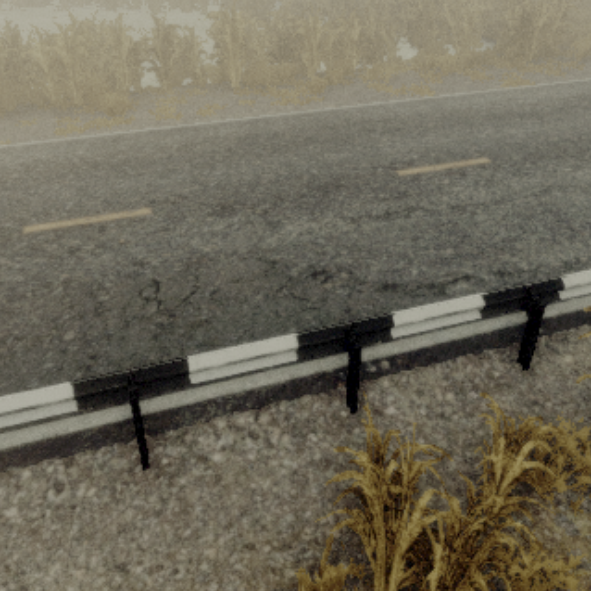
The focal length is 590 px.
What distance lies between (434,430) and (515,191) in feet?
16.1

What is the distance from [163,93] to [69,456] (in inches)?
408

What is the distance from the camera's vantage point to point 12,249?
26.0ft

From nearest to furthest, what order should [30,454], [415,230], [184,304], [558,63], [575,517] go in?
1. [575,517]
2. [30,454]
3. [184,304]
4. [415,230]
5. [558,63]

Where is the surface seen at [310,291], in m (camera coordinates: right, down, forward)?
(0.18, -0.10, 7.33)

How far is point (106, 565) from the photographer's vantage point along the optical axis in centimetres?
499

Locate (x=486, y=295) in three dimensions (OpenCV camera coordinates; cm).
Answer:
(198, -5, 622)

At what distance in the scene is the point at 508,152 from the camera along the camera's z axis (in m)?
10.4

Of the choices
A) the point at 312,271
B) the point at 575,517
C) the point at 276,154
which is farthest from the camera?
the point at 276,154

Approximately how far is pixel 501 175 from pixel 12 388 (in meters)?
7.80

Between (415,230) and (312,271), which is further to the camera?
(415,230)

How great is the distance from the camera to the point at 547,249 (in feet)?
26.5

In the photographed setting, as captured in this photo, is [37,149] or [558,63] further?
[558,63]

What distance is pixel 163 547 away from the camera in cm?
510

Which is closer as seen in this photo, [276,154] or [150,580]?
[150,580]

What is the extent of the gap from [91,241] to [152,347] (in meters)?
2.34

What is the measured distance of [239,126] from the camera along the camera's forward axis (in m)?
11.6

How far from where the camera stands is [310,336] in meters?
5.74

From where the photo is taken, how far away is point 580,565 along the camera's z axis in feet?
16.4

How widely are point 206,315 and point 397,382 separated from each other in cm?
226

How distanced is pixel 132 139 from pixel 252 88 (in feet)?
14.2

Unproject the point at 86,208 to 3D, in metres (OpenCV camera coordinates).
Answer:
(-3.15, -1.36, 8.80)

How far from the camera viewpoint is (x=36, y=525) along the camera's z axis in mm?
5242
